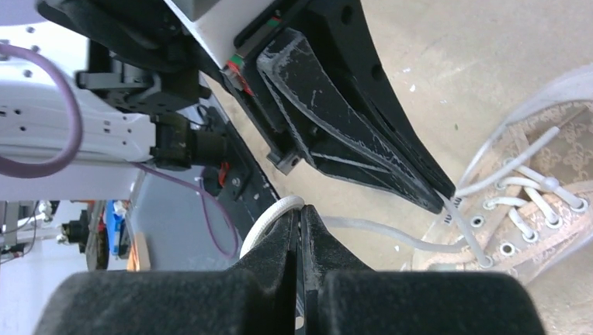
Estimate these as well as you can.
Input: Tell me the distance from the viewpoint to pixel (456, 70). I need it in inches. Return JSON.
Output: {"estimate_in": 12}
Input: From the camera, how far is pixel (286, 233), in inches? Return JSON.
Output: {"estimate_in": 4}
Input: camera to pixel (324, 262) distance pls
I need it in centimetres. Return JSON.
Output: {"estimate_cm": 8}
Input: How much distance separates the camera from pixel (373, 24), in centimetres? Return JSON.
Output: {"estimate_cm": 38}
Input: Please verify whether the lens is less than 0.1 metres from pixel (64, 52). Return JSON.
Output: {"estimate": false}
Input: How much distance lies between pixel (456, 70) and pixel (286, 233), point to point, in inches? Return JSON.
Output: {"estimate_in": 11}
